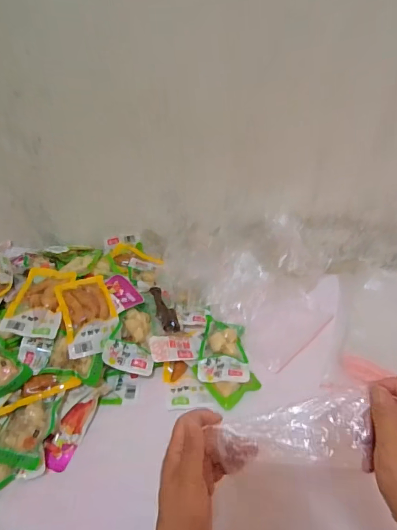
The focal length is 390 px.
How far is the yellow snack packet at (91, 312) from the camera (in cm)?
62.3
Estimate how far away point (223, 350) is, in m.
0.626
